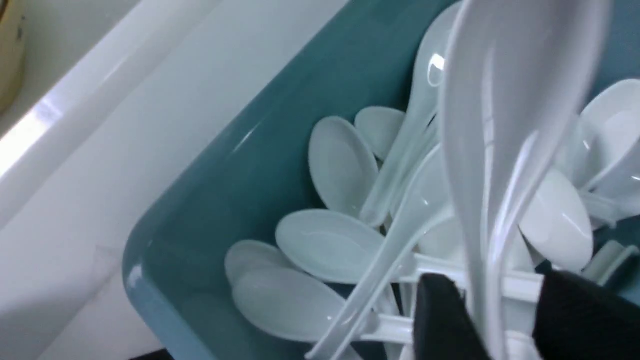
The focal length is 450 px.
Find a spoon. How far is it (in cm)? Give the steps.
Pixel: (343, 166)
Edges: (322, 199), (356, 131)
Size in the image = √((356 − 322)² + (199 − 131)²) = 76 px
Real size ≈ 4.6 cm
Depth = focal length × real size / size in the image = 450 × 4.6 / 76 = 27.2 cm
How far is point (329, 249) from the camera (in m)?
0.254
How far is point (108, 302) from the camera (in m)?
0.309
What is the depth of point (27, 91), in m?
0.366
